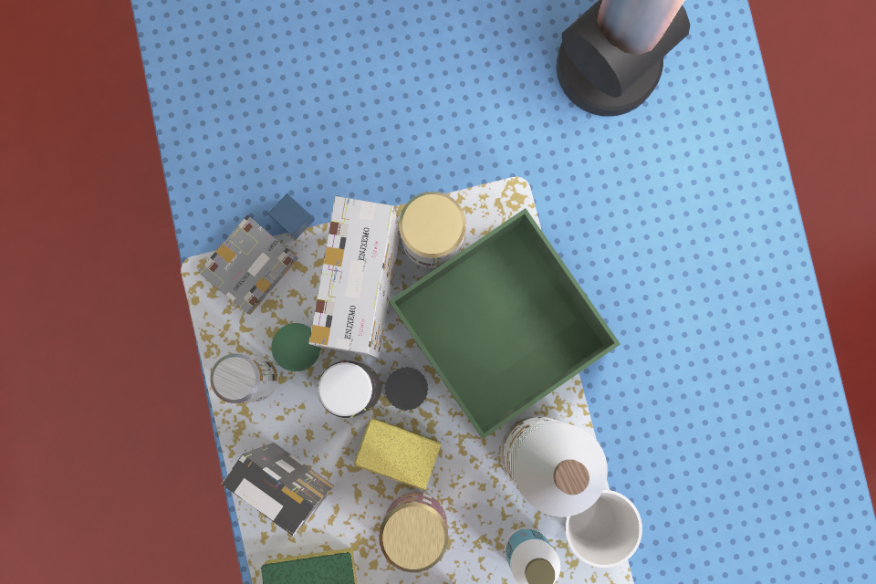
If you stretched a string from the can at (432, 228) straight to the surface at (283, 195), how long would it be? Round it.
About 9 inches
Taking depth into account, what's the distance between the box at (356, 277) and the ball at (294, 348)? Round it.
About 7 inches
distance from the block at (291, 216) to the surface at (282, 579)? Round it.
About 16 inches
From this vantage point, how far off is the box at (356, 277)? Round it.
About 41 inches
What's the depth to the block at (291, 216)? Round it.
About 47 inches
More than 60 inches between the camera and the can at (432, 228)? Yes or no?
No
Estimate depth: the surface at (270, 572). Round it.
About 46 inches
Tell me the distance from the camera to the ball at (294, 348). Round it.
About 46 inches
